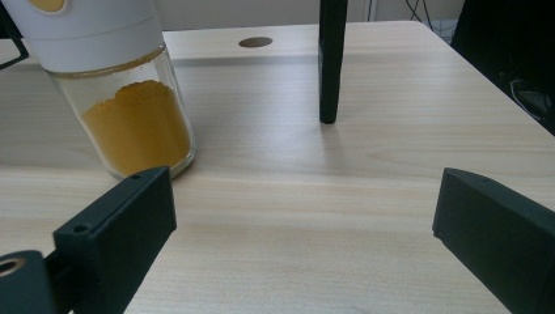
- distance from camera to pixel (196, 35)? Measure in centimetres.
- 44.4 centimetres.
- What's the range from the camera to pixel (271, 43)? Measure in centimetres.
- 39.1 centimetres.
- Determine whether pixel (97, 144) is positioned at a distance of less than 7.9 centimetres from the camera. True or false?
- False.
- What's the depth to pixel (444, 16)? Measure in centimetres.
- 149.0 centimetres.
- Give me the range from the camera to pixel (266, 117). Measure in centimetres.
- 24.1 centimetres.
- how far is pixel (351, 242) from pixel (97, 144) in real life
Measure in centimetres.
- 15.0 centimetres.
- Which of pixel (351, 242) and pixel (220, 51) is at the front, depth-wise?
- Pixel (351, 242).
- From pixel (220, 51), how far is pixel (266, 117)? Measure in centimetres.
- 18.6 centimetres.
